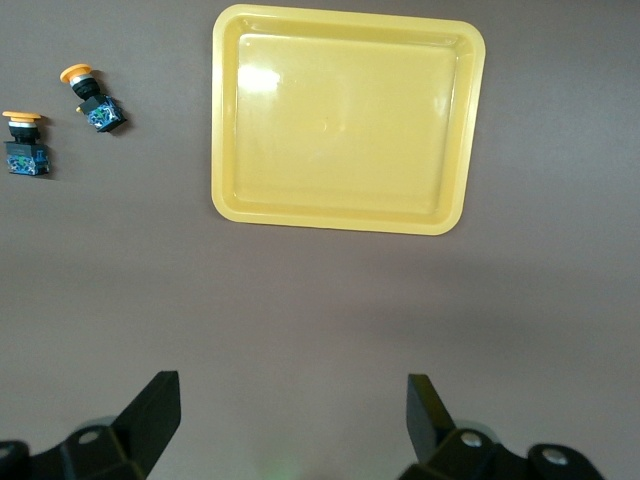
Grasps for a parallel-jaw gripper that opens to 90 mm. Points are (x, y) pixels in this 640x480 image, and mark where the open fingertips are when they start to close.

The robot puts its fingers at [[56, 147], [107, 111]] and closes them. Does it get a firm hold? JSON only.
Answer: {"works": false, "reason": "finger_hits_object"}

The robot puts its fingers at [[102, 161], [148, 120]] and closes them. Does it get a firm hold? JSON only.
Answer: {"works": false, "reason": "misses"}

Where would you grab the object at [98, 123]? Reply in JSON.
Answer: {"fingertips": [[78, 113], [116, 89]]}

